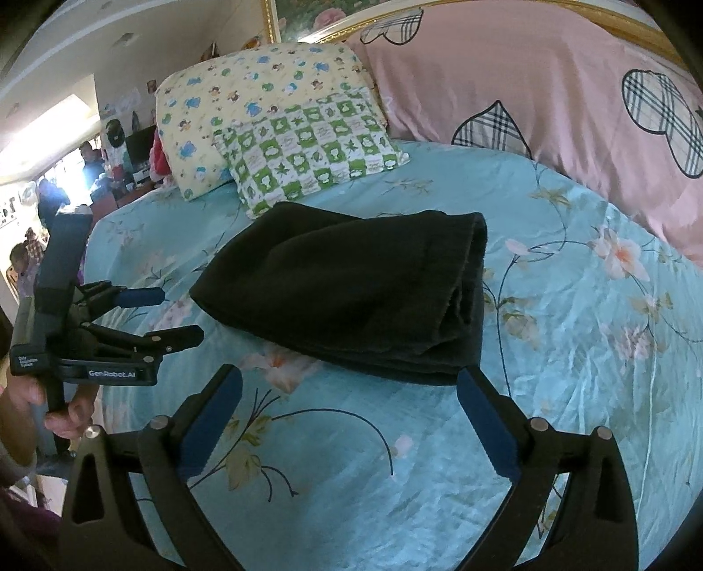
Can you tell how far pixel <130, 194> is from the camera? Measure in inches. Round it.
I'd estimate 67 inches.
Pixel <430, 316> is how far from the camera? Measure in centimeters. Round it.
Roughly 15 centimeters.
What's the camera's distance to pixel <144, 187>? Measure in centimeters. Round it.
Close to 179 centimeters.
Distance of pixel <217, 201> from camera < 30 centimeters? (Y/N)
N
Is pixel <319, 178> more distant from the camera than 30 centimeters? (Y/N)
Y
